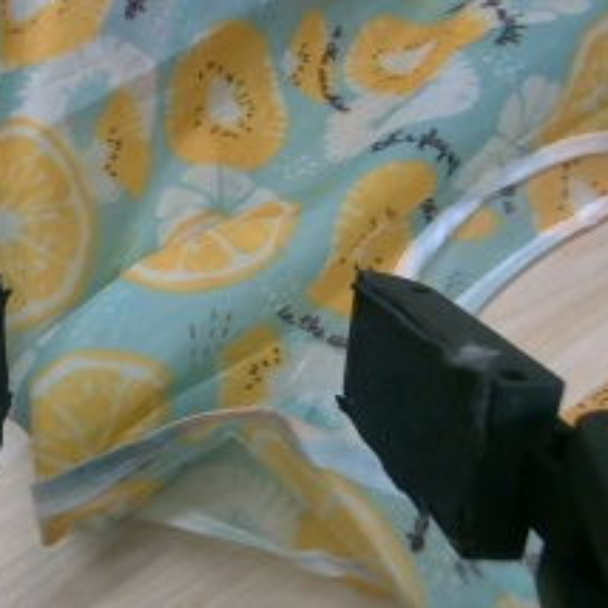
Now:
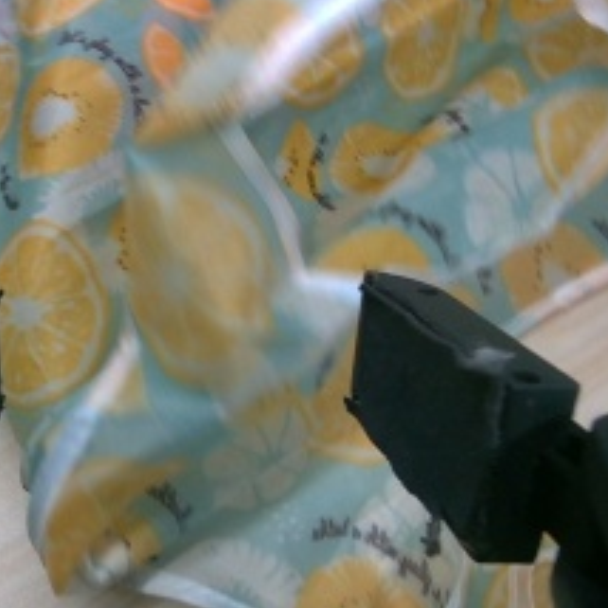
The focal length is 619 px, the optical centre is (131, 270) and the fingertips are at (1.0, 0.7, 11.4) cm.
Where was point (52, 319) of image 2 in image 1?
[32, 232]
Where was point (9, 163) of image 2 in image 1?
out of view
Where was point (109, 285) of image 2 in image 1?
[95, 193]
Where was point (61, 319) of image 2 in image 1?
[41, 232]
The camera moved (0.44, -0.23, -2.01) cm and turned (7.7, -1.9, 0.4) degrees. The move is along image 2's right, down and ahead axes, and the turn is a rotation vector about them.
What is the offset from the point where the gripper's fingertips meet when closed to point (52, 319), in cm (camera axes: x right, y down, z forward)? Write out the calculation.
Match in image 1: (32, 232)
Lens distortion: small
With the camera's turn undone = (32, 232) rotated by (-7.7, 1.9, -0.4) degrees = (53, 316)
Disparity in y = 316 - 319 = -3 px, too small to triangulate
Estimated depth: about 19.4 cm
Right of the camera = (x - centre x) * depth / focal length = (52 - 131) * 19.4 / 619 = -2.5 cm
Down from the camera = (y - centre y) * depth / focal length = (319 - 270) * 19.4 / 619 = 1.5 cm
Offset = (right, down, depth) - fingertips = (-2.5, 1.5, 19.4) - (1.0, 0.7, 11.4) = (-3.5, 0.8, 8.0) cm
Is that point where the fingertips would close? no
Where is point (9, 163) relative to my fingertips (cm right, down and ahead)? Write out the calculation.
Match in image 1: out of view, so can't triangulate
Estimated depth: about 23.5 cm
Right of the camera = (x - centre x) * depth / focal length = (9 - 131) * 23.5 / 619 = -4.6 cm
Down from the camera = (y - centre y) * depth / focal length = (163 - 270) * 23.5 / 619 = -4.1 cm
Offset = (right, down, depth) - fingertips = (-4.6, -4.1, 23.5) - (1.0, 0.7, 11.4) = (-5.6, -4.8, 12.1) cm
Is that point where the fingertips would close? no
